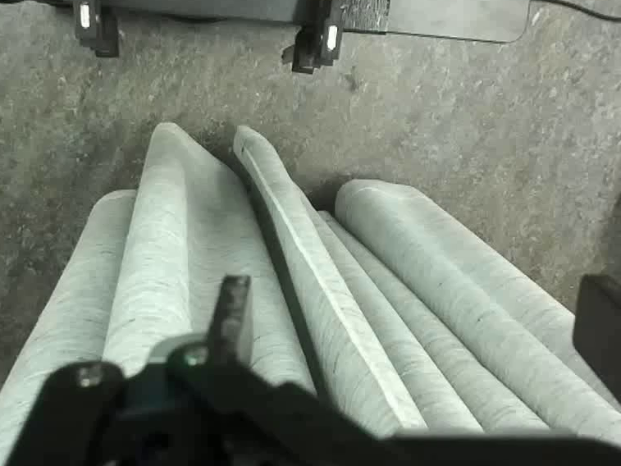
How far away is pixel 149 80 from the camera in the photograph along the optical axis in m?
1.287

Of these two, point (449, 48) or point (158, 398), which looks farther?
point (449, 48)

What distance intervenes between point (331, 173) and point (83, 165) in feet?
1.807

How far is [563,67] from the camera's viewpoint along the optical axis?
1406 millimetres

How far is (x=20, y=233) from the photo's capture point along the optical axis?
4.310 ft

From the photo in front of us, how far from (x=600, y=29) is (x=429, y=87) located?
42.2cm

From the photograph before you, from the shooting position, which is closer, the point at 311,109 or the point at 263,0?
the point at 263,0

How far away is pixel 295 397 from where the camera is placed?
0.098m

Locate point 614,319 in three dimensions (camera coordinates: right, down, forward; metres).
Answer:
(0.071, 0.020, 0.143)

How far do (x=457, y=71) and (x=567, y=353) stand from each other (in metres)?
0.966

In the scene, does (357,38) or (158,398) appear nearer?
(158,398)

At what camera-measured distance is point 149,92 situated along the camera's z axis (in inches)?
50.86

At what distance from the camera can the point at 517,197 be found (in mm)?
1468

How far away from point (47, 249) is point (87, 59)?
428 millimetres

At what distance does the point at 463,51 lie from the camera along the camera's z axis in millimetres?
1363

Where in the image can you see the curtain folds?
[423, 283]

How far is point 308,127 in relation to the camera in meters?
1.355

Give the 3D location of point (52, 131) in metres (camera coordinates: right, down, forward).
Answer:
(-0.557, -0.218, 1.278)
